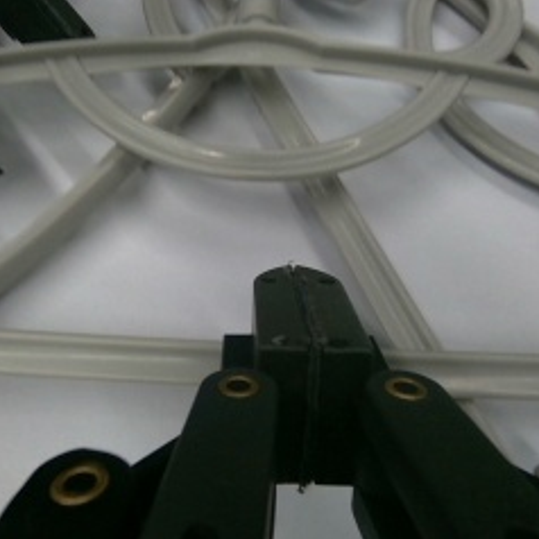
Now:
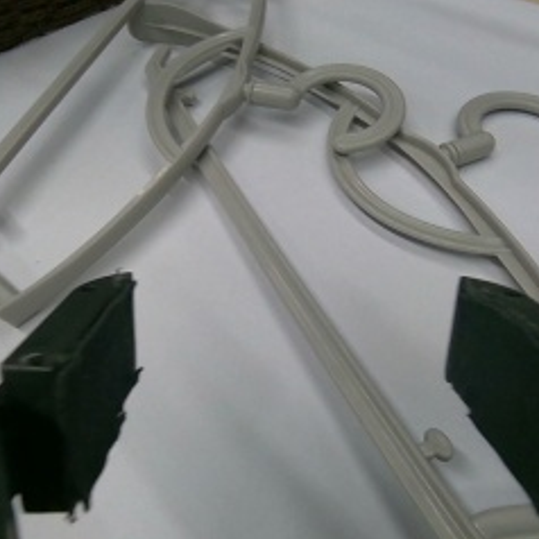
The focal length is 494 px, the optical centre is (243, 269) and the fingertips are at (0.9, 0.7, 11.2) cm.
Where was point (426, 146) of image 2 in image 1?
out of view
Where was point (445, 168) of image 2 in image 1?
out of view
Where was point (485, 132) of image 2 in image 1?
out of view
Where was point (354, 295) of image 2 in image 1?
[440, 254]
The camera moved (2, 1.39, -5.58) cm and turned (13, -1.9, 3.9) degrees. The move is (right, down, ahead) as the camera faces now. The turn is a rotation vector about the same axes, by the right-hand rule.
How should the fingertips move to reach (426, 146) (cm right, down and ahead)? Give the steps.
Match in image 1: out of view, so can't triangulate
Estimated depth ≈ 24.0 cm
Right of the camera = (x - centre x) · depth / focal length = (426 - 243) · 24.0 / 494 = 8.9 cm
Down from the camera = (y - centre y) · depth / focal length = (146 - 269) · 24.0 / 494 = -6.0 cm
Offset = (right, down, depth) - fingertips = (8.9, -6.0, 24.0) - (0.9, 0.7, 11.2) = (8.0, -6.7, 12.8) cm
Between the fingers? no
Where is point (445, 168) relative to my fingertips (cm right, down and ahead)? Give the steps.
Match in image 1: out of view, so can't triangulate
Estimated depth ≈ 23.4 cm
Right of the camera = (x - centre x) · depth / focal length = (445 - 243) · 23.4 / 494 = 9.6 cm
Down from the camera = (y - centre y) · depth / focal length = (168 - 269) · 23.4 / 494 = -4.8 cm
Offset = (right, down, depth) - fingertips = (9.6, -4.8, 23.4) - (0.9, 0.7, 11.2) = (8.7, -5.5, 12.2) cm
Between the fingers? no
